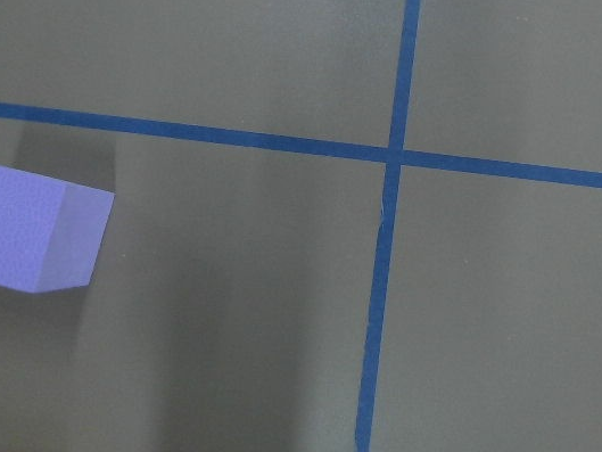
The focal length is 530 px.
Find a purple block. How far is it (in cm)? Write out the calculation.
Position in the image: (48, 221)
Edge pixels: (25, 290), (52, 177)
Size in the image = √((52 − 25)² + (290 − 177)²) = 116 px
Physical size ≈ 6.1 cm
Distance from the camera = focal length × physical size ÷ size in the image = 530 × 6.1 ÷ 116 = 27.9 cm
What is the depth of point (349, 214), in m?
0.343
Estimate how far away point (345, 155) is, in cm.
34.7
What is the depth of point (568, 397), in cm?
33.4
